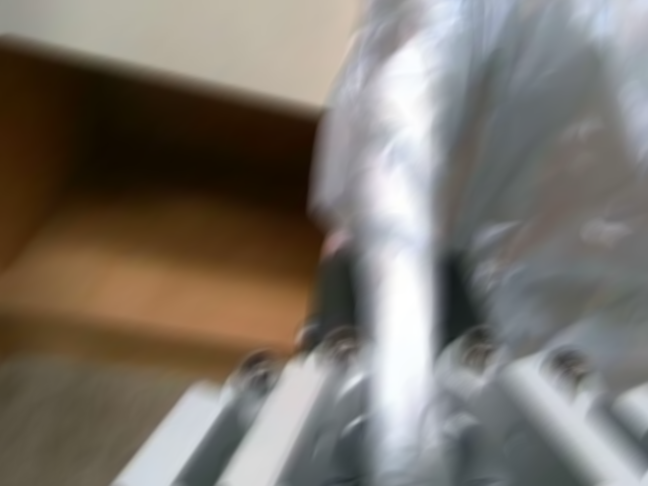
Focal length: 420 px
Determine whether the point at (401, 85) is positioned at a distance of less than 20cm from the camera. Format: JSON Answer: {"value": true}
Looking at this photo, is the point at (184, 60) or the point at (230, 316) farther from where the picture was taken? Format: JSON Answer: {"value": "point at (230, 316)"}
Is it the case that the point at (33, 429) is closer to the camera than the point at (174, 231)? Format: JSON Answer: {"value": true}
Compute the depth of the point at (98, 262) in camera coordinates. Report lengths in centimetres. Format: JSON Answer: {"value_cm": 46.9}
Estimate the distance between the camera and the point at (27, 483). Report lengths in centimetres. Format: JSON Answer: {"value_cm": 38.9}
